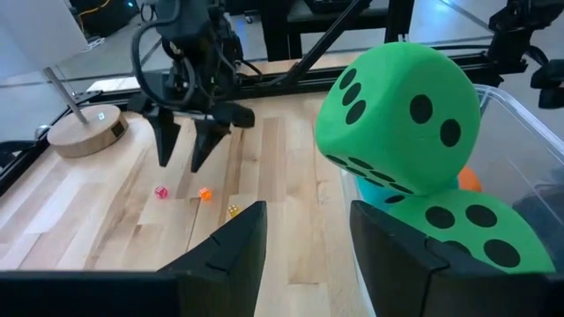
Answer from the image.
- Vertically, in the gripper's view, how far is the foam dice @ 398,122 from the jaws' center line in m?
= 0.022 up
- How far does the camera sit from the foam dice @ 398,122 in m?
= 0.155
- Where does the foam dice @ 398,122 sit laterally compared with the fingertips in m?
= 0.052 right
